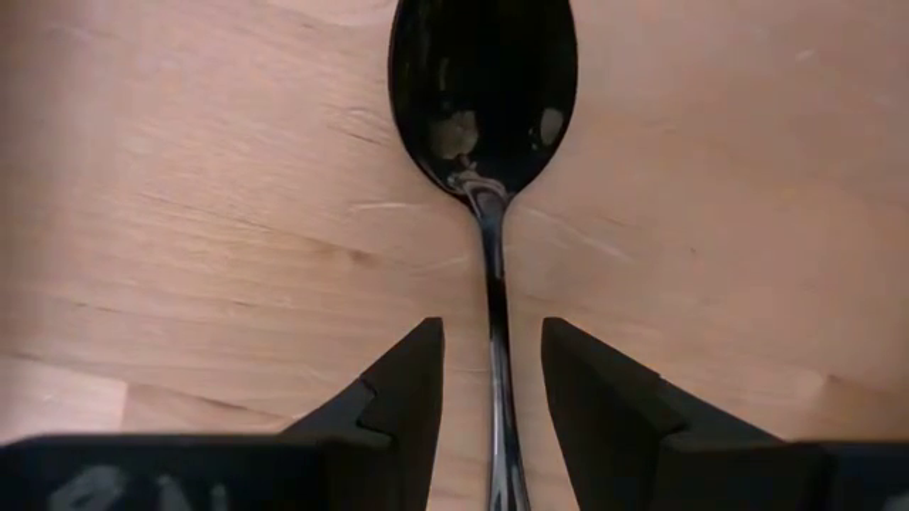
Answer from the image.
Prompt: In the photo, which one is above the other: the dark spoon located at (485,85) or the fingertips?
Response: In the photo, the dark spoon located at (485,85) is above the fingertips.

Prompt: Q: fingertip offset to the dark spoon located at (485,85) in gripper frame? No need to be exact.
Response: 0 centimeters to the left, 6 centimeters up and 1 centimeter forward to get there.

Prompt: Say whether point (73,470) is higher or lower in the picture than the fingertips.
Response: In the picture, point (73,470) appears lower than the fingertips.

